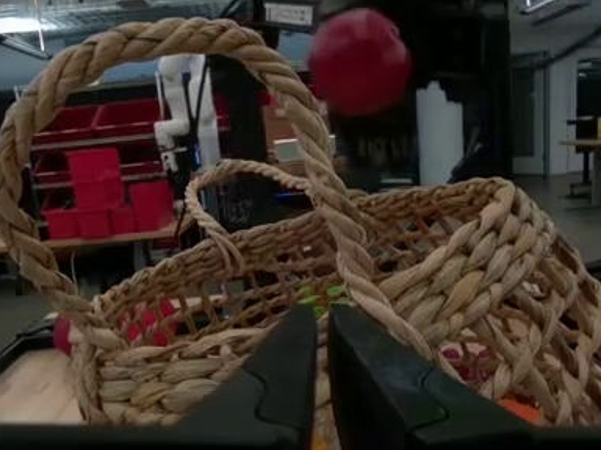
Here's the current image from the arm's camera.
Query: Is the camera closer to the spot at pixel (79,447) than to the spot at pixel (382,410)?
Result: yes
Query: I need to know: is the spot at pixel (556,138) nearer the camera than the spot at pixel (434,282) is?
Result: no
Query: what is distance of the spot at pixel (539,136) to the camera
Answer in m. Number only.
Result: 4.879
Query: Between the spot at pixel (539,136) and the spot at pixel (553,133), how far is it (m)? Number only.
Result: 0.122
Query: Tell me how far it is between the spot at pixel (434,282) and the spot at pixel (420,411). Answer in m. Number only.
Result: 0.081
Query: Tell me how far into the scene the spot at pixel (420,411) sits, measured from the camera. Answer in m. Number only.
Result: 0.062
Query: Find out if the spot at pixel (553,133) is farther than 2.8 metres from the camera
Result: yes
